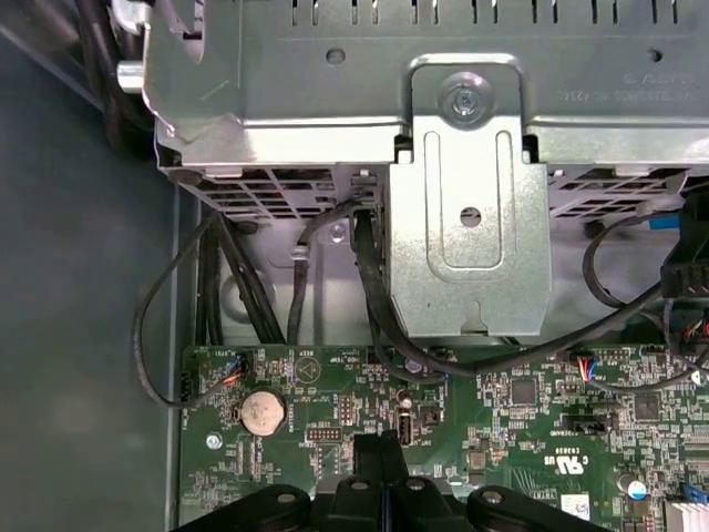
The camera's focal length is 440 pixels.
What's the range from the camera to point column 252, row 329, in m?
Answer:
0.228
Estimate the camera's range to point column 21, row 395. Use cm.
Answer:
11.3
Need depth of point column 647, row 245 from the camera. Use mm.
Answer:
228
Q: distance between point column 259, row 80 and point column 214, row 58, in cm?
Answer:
2.5
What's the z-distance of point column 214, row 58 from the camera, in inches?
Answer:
4.4
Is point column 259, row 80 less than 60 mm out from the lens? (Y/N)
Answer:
N
